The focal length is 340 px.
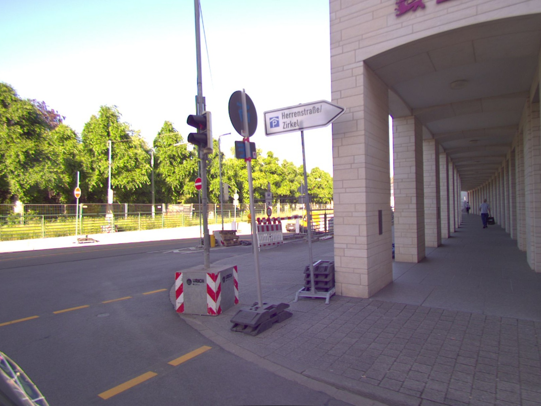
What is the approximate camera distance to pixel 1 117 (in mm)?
22473

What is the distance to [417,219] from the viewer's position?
27.3 feet

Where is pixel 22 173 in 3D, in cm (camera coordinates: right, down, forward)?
(-1772, -205, 2450)

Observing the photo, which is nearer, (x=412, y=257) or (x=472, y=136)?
(x=412, y=257)

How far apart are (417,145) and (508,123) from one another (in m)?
3.83

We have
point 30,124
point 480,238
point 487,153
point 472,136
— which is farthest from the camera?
point 30,124

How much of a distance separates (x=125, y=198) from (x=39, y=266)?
95.2 feet

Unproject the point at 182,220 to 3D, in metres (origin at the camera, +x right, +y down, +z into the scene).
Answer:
(-7.11, 1.39, 27.39)

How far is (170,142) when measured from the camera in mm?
34824

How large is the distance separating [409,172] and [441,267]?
7.68 ft

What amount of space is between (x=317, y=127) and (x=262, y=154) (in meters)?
0.95

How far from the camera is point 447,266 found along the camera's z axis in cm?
794

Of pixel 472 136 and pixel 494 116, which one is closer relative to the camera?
pixel 494 116

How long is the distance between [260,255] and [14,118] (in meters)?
21.3

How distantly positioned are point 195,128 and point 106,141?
26.9 metres

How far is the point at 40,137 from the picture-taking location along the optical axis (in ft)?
84.4

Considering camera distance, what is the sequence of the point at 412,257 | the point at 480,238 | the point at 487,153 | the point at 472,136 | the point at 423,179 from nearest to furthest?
the point at 412,257 < the point at 423,179 < the point at 472,136 < the point at 480,238 < the point at 487,153

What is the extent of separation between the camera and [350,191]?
17.4 feet

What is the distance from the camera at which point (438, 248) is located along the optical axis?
11.2 metres

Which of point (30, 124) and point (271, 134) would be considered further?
point (30, 124)

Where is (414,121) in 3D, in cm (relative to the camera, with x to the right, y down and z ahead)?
(361, -197, 838)

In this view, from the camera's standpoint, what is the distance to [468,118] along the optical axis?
9328 millimetres

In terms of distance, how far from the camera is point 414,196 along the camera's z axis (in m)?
8.35
